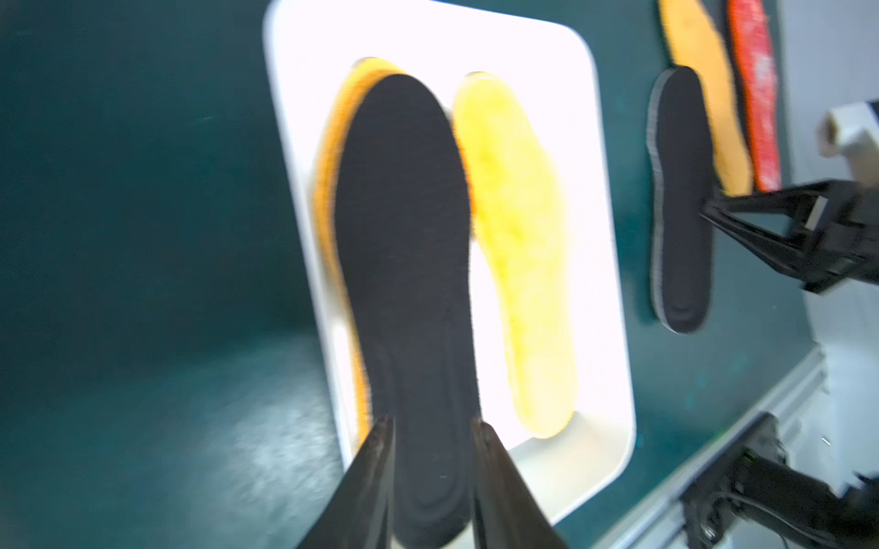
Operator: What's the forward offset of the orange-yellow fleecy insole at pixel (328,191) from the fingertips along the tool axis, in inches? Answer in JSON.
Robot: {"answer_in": 3.4}
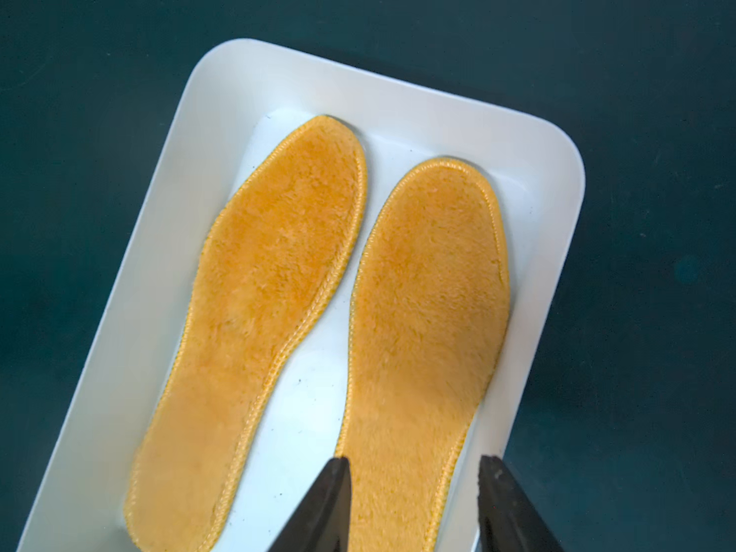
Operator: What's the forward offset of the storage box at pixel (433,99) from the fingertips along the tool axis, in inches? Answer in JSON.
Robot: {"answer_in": 4.5}
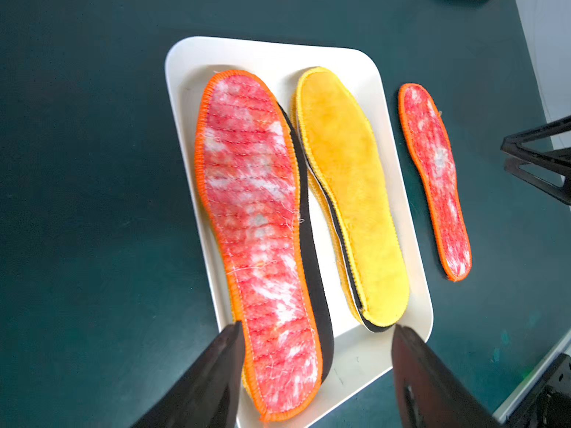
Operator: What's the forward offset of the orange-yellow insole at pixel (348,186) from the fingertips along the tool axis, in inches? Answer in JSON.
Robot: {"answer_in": 5.5}
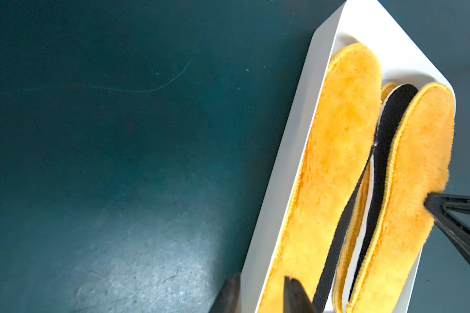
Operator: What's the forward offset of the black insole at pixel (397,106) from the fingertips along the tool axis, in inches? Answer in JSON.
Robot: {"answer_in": 5.7}
